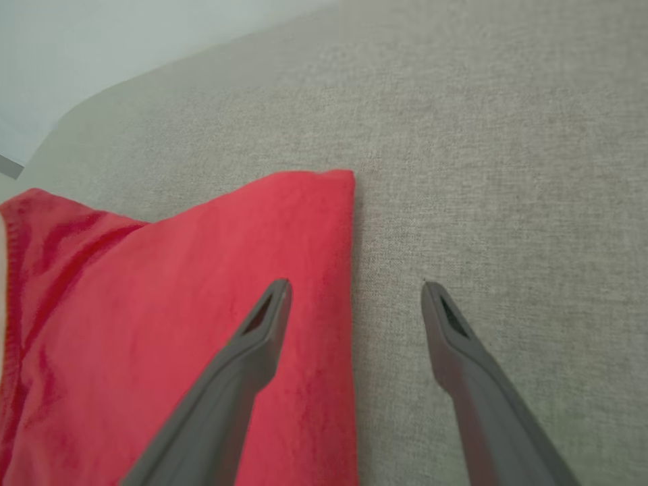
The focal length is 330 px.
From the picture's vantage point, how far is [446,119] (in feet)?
0.534

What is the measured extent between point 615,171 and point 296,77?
206 mm

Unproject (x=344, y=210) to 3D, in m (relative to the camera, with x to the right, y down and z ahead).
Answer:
(0.010, -0.016, 0.159)

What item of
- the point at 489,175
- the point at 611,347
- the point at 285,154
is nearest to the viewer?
the point at 611,347

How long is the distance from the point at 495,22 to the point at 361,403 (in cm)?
20.7

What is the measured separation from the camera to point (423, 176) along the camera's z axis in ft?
0.520

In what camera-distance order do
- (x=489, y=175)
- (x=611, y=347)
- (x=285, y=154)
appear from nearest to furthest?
(x=611, y=347)
(x=489, y=175)
(x=285, y=154)

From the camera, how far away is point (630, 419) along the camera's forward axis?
0.304 ft

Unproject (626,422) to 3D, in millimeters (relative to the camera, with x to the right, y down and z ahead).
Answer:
(95, 57, 93)

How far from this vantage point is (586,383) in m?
0.101

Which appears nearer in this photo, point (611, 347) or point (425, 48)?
point (611, 347)

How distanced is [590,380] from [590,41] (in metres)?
0.149

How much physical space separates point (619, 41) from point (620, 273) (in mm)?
109

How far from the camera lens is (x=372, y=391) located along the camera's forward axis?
0.138 metres

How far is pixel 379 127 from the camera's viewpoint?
18.5 cm

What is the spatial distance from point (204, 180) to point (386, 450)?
0.207 metres

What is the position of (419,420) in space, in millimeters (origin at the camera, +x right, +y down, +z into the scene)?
(37, 69, 125)

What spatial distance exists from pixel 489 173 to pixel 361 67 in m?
0.119

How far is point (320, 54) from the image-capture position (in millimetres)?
241

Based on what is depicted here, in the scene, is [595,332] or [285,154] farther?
[285,154]

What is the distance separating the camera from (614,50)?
131 millimetres

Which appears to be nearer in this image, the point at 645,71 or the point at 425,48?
the point at 645,71

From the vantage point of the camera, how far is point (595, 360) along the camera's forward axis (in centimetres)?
10.2
